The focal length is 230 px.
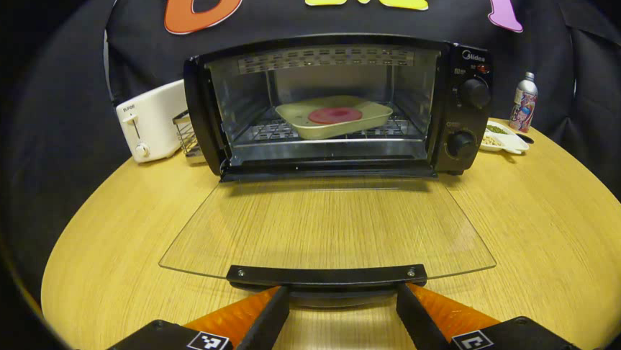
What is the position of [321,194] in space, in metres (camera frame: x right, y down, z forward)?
(0.012, 0.025, 0.262)

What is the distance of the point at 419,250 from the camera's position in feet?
0.579

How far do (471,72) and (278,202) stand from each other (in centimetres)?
26.3

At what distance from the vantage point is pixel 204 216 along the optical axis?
252 mm

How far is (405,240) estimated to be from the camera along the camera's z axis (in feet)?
0.621

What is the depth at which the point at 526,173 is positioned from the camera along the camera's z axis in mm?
244

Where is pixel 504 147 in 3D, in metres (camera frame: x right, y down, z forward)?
(0.326, -0.063, 0.288)

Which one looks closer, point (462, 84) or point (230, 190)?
point (462, 84)

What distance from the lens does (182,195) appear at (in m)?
0.296

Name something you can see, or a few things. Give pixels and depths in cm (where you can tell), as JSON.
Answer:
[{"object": "small wire rack", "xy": [187, 136]}, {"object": "tabletop", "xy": [556, 216]}, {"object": "divided dish", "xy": [504, 138], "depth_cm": 31.1}, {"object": "cream tray", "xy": [365, 123], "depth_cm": 30.2}, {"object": "door handle", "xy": [327, 276], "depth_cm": 13.9}]

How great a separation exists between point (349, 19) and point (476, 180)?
0.521 metres

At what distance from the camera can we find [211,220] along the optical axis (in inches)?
9.63

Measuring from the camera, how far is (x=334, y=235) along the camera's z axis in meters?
0.207

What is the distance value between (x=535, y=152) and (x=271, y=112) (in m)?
0.534

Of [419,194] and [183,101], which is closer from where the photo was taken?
[419,194]

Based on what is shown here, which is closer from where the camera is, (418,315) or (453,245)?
(418,315)

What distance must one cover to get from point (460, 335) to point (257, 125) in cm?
36.0

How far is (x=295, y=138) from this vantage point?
29.9 centimetres
